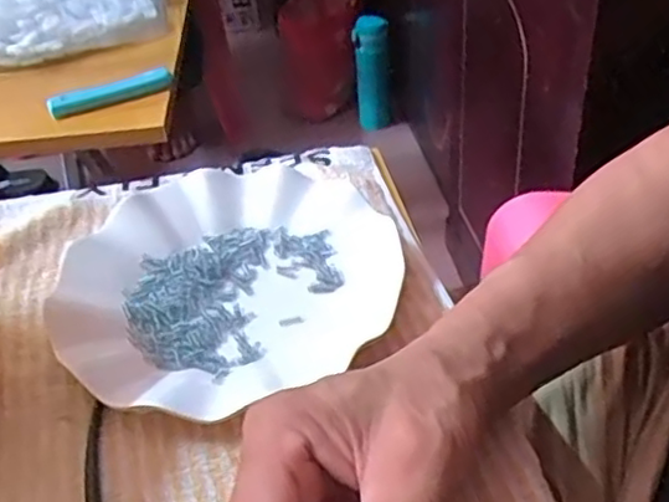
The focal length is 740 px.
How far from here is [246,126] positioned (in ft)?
5.237

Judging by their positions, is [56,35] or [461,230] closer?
[56,35]

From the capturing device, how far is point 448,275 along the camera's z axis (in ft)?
3.754

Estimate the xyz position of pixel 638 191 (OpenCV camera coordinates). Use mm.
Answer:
(154, -30, 366)

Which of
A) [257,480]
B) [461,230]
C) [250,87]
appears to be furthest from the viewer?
[250,87]

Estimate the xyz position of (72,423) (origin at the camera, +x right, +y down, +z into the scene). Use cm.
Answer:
(-12.4, 8.1, 35.8)

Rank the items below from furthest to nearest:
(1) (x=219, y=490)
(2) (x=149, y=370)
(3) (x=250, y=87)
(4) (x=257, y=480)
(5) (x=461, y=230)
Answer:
(3) (x=250, y=87) > (5) (x=461, y=230) > (2) (x=149, y=370) > (1) (x=219, y=490) > (4) (x=257, y=480)

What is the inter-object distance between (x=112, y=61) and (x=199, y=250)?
1.023 ft

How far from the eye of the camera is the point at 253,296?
16.14 inches

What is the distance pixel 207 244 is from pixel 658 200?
9.87 inches

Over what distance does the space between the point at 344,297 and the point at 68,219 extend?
0.635ft

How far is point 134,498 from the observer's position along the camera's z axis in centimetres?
32.4

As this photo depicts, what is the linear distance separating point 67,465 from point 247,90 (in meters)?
1.305

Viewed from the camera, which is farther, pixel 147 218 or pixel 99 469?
pixel 147 218

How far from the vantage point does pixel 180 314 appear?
395 millimetres

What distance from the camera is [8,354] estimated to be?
15.30 inches

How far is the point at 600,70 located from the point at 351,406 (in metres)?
0.383

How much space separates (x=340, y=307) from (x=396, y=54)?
1.166 meters

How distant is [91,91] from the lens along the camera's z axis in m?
0.595

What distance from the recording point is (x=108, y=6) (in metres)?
0.686

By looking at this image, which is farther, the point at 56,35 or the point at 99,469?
the point at 56,35

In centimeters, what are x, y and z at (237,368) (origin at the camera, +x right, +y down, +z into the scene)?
(-4.8, 5.8, 36.8)

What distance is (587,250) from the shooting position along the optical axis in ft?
1.120
